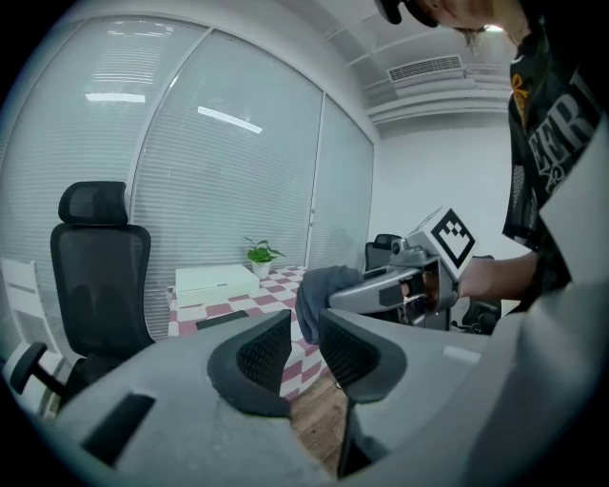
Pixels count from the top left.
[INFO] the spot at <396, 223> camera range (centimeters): 161.2
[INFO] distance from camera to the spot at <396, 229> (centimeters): 161.1
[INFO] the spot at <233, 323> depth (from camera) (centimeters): 8.2
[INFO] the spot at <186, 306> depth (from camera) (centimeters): 37.7
